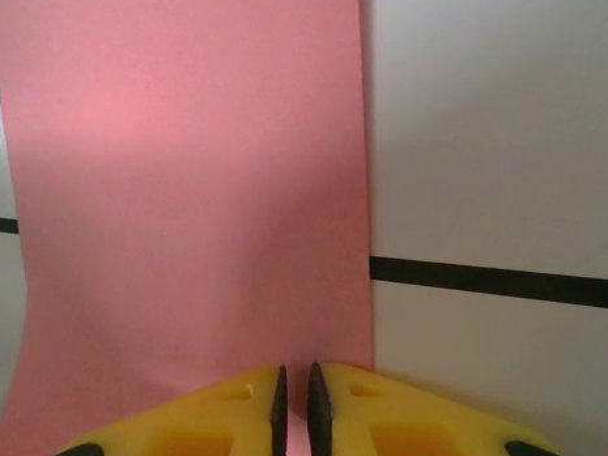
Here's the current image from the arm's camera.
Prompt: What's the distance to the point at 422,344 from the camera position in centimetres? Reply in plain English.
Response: The camera is 8.3 centimeters from the point at 422,344.

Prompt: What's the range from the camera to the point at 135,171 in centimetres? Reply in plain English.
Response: I'd say 10.4 centimeters.

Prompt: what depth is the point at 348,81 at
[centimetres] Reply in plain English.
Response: The point at 348,81 sits about 7.9 centimeters away.

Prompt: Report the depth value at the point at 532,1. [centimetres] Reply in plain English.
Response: That's 6.5 centimeters.

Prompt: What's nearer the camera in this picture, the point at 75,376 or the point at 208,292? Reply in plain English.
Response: The point at 208,292 is nearer.

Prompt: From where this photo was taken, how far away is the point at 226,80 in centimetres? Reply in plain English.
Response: Depth: 8.9 centimeters.

